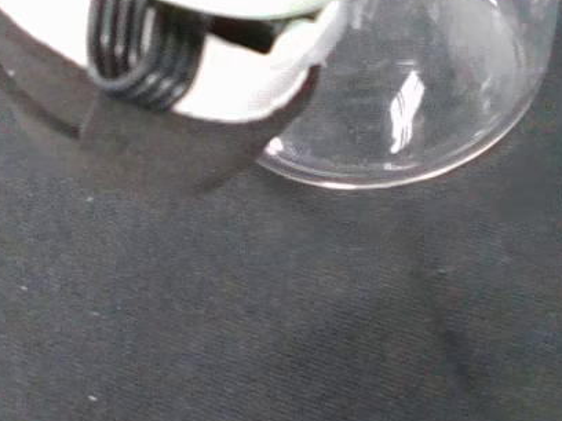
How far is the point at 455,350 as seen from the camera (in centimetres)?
13.7

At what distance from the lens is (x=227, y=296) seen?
14.5 centimetres

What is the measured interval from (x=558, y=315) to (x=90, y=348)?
7.8 cm

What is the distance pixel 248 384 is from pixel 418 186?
0.160ft

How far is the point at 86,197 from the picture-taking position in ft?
0.520

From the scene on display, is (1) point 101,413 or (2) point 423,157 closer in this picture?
(1) point 101,413

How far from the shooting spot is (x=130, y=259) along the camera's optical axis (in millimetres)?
150

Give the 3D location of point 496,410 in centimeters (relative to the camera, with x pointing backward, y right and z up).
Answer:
(-13.2, 3.3, -3.1)

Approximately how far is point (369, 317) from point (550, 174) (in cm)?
4.4

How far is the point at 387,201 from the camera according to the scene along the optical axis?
0.504 feet

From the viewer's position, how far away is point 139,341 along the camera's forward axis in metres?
0.141

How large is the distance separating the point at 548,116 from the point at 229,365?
3.03 inches

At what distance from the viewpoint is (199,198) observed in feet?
0.514

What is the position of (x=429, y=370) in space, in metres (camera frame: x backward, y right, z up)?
(-0.136, 0.024, -0.026)

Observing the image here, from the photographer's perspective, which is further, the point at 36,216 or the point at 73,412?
the point at 36,216

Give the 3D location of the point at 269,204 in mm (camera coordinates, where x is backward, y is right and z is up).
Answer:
(-155, -2, 1)

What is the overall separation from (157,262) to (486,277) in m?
0.057

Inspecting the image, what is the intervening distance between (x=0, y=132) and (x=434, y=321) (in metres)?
0.093

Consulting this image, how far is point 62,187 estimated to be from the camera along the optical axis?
0.160 m

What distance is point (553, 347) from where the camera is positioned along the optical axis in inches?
5.39

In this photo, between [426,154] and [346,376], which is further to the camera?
[426,154]
